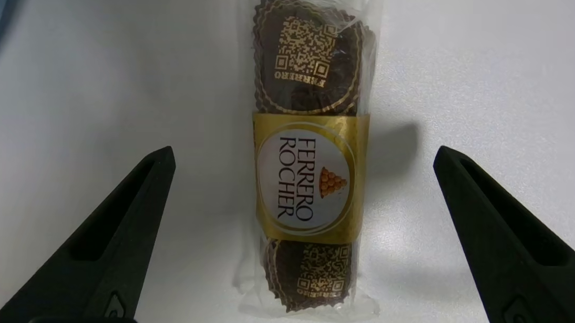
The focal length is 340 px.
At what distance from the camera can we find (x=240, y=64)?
13.6 centimetres

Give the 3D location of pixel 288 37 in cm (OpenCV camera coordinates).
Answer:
(0.0, -3.9, 10.8)

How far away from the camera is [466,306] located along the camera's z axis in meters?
0.160

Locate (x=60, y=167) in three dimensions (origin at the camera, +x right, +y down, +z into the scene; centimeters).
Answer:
(-9.6, 0.2, 14.0)

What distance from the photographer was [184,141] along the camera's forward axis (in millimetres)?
140

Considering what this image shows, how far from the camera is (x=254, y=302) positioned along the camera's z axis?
0.155 metres

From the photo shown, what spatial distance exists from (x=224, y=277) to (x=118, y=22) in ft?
0.377

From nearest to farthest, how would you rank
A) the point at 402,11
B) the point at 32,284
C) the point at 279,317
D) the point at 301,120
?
the point at 32,284
the point at 301,120
the point at 402,11
the point at 279,317

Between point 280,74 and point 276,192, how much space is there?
0.124ft

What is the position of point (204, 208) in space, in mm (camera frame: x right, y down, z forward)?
(-36, 20, 146)

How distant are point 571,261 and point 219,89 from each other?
0.391 feet

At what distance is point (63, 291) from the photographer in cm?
6.2

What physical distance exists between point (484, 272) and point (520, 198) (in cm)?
8.0

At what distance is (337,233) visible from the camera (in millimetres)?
113

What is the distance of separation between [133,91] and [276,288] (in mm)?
95

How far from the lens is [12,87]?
0.437ft

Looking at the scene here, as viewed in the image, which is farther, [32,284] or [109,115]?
[109,115]

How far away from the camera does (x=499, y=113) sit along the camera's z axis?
143mm

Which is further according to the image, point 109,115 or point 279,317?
point 279,317

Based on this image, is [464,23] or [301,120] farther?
[464,23]

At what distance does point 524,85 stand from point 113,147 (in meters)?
0.170

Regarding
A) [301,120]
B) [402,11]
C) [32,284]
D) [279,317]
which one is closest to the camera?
[32,284]

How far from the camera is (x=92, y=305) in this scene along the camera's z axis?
62 mm
